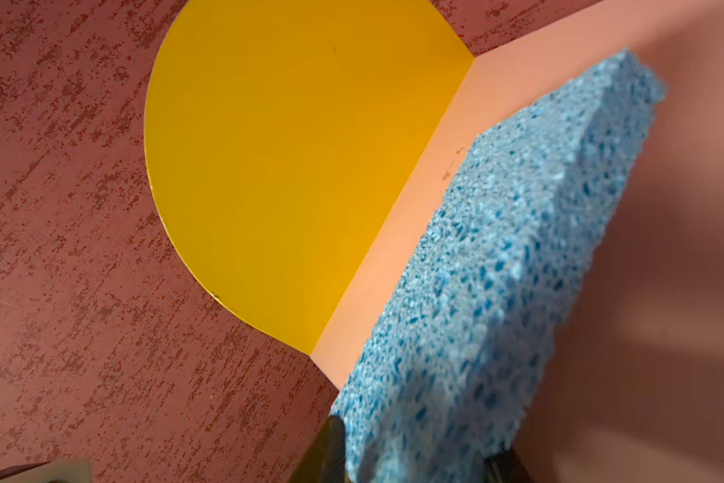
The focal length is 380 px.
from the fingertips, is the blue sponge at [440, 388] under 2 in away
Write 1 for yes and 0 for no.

1

